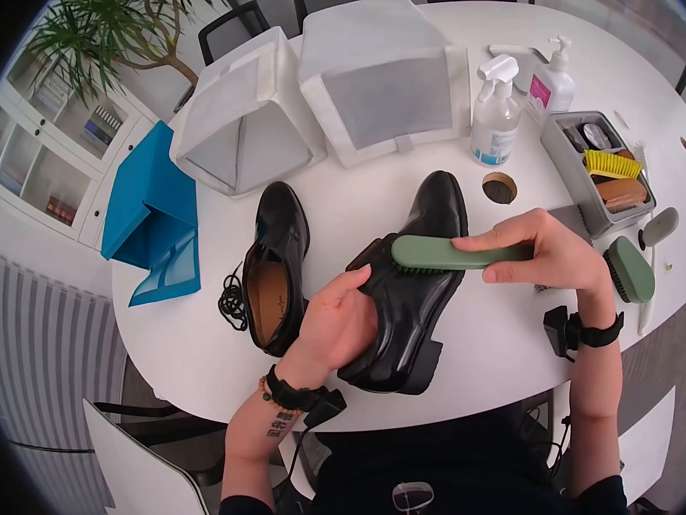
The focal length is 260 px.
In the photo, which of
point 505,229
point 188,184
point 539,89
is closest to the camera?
point 505,229

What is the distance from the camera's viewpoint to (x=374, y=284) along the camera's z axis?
27.2 centimetres

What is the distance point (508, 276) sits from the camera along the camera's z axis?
0.705 feet

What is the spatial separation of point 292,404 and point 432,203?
0.32 m

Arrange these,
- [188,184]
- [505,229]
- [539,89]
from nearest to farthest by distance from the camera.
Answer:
1. [505,229]
2. [539,89]
3. [188,184]

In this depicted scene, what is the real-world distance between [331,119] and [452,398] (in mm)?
420

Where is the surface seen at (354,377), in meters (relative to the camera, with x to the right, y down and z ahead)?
(0.011, 0.135, 0.275)

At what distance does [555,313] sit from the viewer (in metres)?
0.22

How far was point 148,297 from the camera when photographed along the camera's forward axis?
0.47 m

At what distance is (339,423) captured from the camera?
0.33 m

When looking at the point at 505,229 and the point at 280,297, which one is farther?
the point at 280,297

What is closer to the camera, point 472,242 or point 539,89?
point 472,242

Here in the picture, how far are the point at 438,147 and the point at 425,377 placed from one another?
356mm

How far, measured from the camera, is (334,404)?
0.939 ft

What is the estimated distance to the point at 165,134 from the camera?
493 mm

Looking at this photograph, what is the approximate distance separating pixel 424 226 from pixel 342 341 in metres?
0.17

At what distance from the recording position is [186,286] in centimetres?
48.8

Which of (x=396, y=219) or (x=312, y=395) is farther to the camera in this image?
(x=396, y=219)

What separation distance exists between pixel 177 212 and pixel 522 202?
0.66 metres

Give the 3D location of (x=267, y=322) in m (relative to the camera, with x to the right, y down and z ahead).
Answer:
(-0.111, 0.095, 0.365)

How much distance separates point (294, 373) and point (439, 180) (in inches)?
11.97

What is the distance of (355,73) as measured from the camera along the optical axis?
10.84 inches

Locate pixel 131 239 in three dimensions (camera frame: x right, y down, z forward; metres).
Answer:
(-0.591, -0.044, 0.554)
